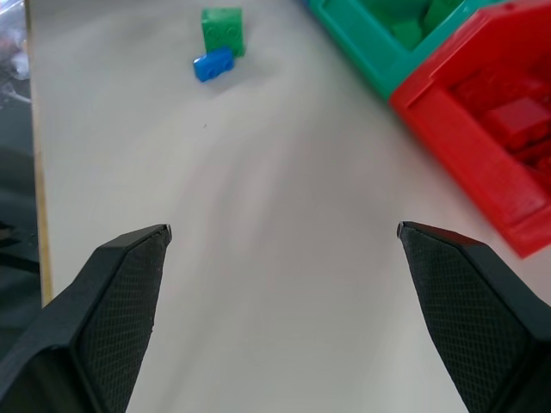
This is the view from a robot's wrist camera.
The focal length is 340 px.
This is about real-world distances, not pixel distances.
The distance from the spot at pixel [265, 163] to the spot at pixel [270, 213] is 3.8 cm.
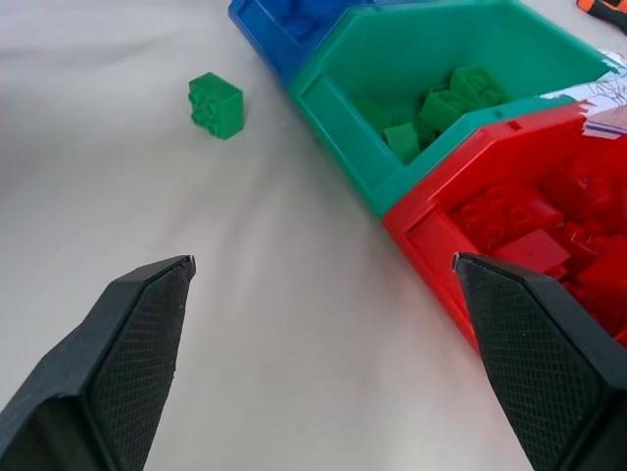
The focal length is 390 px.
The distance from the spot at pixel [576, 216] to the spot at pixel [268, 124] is 20.4 cm.
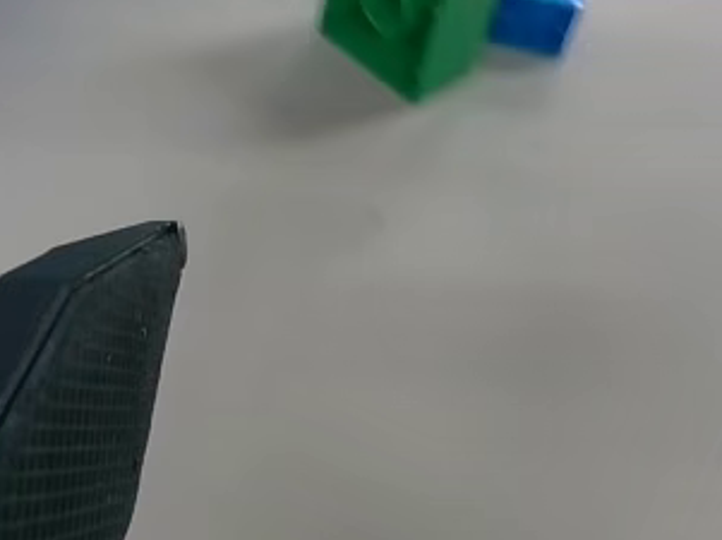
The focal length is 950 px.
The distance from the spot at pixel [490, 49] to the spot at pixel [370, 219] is 6.4 cm.
